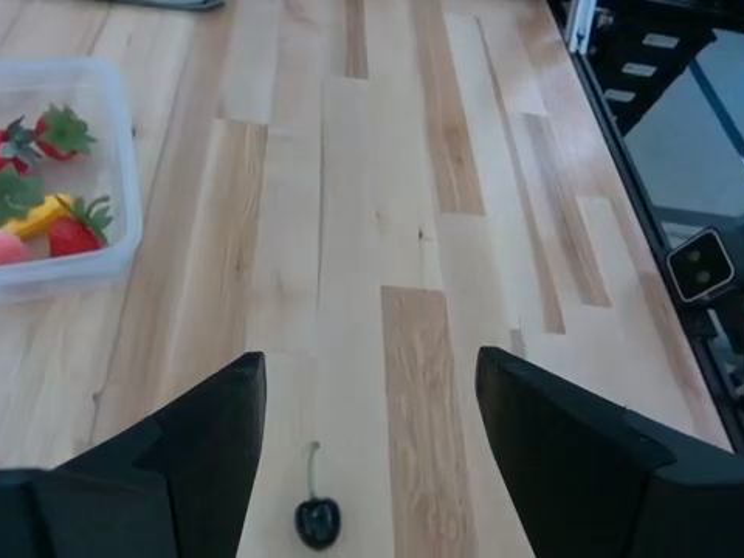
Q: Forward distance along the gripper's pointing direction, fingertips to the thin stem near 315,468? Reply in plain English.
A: For the fingertips to be even with the thin stem near 315,468, the arm must advance 5.1 in.
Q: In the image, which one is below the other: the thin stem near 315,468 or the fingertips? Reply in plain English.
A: In the image, the thin stem near 315,468 is below the fingertips.
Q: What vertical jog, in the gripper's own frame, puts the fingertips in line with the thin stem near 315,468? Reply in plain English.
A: The up/down move of the end effector in its own frame that lines it up with the thin stem near 315,468 is 5.3 in down.
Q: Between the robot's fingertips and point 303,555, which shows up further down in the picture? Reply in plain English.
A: Point 303,555 is further down in the picture.
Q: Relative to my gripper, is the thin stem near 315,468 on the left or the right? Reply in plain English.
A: Compared with the jaws, the thin stem near 315,468 is off to the left.
